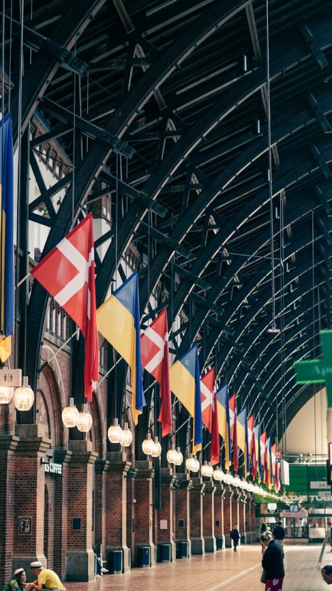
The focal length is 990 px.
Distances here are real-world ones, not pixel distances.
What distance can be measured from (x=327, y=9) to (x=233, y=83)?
3.55 metres

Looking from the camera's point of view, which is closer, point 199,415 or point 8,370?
point 8,370

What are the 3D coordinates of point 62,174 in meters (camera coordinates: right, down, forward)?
(-2.92, -3.43, 28.00)

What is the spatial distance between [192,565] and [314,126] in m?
16.8

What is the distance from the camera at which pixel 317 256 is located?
49.2m

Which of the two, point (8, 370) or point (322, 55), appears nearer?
point (8, 370)

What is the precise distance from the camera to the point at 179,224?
103 feet

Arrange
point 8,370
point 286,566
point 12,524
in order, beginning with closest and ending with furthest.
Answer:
1. point 8,370
2. point 12,524
3. point 286,566

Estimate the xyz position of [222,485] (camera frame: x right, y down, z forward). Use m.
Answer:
(3.19, 10.73, 56.22)

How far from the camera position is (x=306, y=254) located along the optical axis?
49250mm

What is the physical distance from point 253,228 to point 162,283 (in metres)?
4.22

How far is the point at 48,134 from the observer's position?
22734mm

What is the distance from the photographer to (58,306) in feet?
87.5

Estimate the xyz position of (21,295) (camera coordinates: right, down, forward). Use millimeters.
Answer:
(-3218, 6, 22109)

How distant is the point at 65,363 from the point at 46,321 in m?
2.12

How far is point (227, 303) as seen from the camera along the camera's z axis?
48188 mm

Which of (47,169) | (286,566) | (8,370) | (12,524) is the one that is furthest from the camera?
(286,566)

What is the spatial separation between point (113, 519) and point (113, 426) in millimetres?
6826

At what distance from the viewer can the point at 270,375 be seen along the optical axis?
6694cm

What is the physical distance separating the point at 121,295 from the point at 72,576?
9151 mm

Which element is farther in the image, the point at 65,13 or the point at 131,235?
the point at 131,235

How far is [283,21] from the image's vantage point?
2797 cm

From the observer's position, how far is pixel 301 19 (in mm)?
28156
